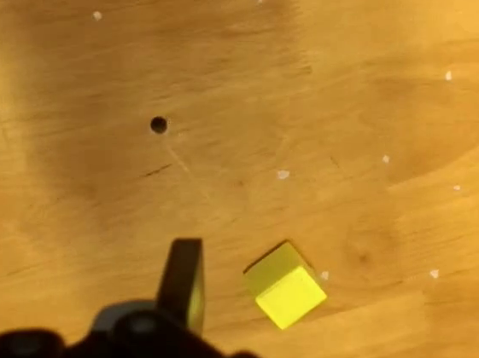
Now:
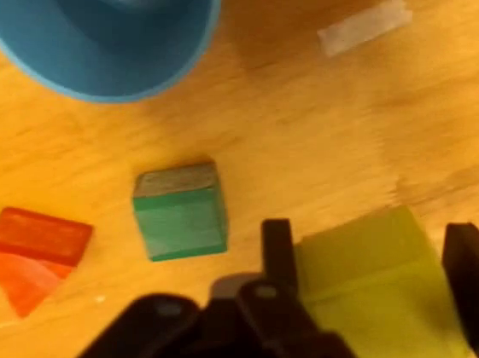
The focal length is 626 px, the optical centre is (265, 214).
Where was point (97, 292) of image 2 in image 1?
out of view
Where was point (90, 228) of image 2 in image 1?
out of view
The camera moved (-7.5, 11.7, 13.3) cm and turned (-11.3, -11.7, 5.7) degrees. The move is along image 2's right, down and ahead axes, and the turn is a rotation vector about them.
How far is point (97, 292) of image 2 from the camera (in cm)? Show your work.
Match in image 1: out of view, so can't triangulate
Estimated depth ≈ 35.2 cm
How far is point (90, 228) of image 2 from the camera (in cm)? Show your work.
Match in image 1: out of view, so can't triangulate
Estimated depth ≈ 33.0 cm
